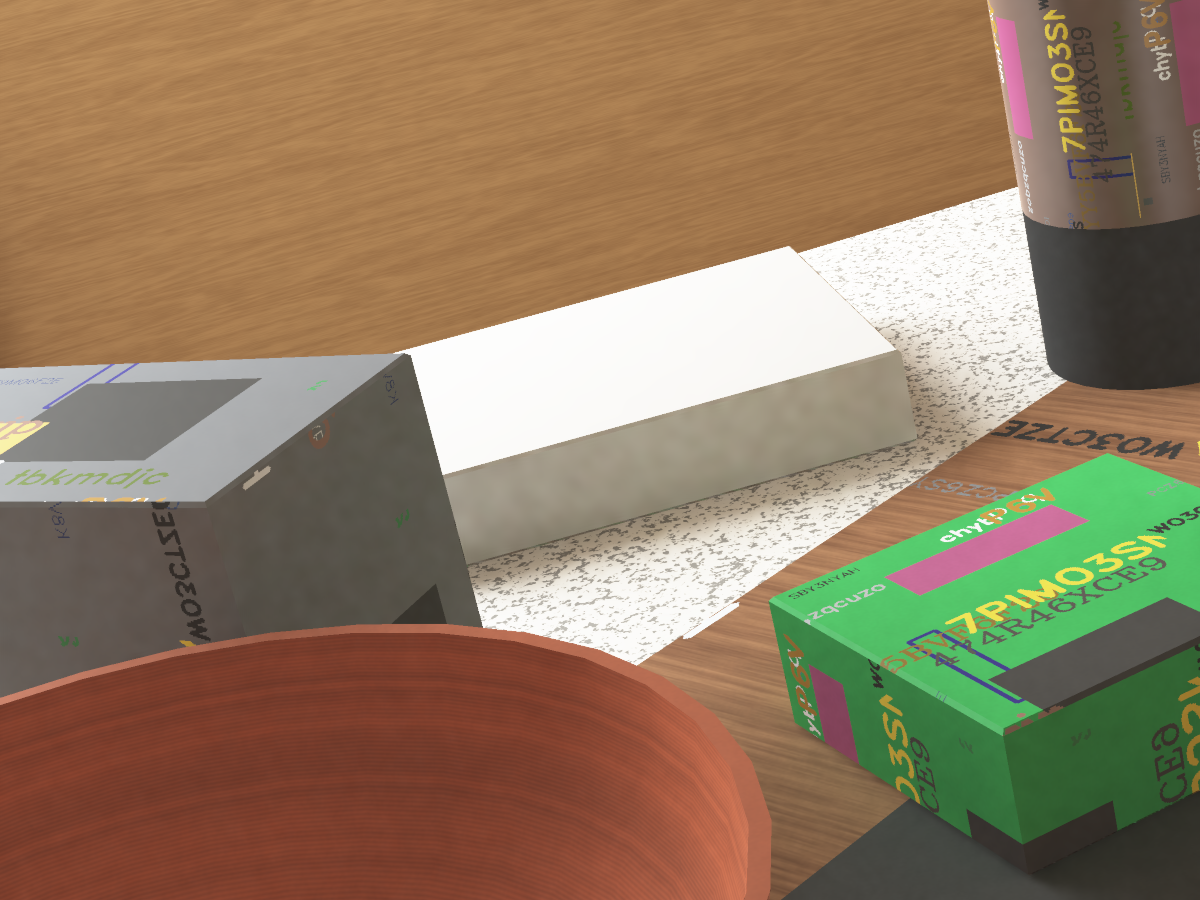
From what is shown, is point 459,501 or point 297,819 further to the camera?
point 459,501

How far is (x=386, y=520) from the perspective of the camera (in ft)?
1.50

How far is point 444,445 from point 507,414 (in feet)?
0.06

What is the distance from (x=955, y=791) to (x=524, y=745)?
75 mm

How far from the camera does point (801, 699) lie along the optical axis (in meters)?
0.45

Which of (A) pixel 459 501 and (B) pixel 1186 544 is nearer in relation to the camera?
(B) pixel 1186 544

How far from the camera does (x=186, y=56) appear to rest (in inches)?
102.61

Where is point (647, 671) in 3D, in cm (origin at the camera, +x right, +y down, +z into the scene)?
(0.7, 3.3, 36.1)

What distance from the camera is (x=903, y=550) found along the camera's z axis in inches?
17.74

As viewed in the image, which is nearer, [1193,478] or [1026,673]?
[1026,673]

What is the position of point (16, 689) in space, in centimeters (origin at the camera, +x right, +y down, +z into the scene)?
(-10.9, 4.5, 45.6)

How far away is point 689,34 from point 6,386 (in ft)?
7.43

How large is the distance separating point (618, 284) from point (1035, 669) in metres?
2.40

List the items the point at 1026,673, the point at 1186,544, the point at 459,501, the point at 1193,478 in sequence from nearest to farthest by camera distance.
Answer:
the point at 1026,673 < the point at 1186,544 < the point at 1193,478 < the point at 459,501

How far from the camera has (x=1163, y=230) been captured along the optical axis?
0.55m

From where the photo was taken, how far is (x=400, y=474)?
463mm

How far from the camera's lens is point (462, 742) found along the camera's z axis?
1.278 ft

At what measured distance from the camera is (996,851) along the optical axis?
398 millimetres

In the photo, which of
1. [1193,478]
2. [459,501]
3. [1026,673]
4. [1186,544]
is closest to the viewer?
[1026,673]

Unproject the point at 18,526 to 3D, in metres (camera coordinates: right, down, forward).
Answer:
(-0.104, 0.014, 0.437)

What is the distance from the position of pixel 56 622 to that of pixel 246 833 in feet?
0.22

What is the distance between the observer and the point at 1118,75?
539 millimetres

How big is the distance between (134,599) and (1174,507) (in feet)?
0.62
